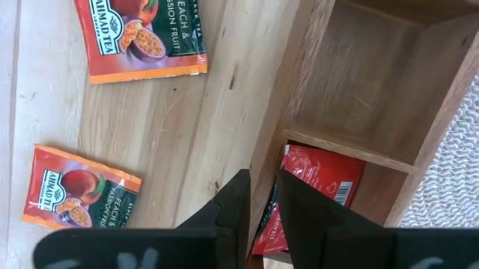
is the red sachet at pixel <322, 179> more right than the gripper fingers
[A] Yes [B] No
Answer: A
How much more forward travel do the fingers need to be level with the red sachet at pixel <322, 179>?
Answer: 0.015m
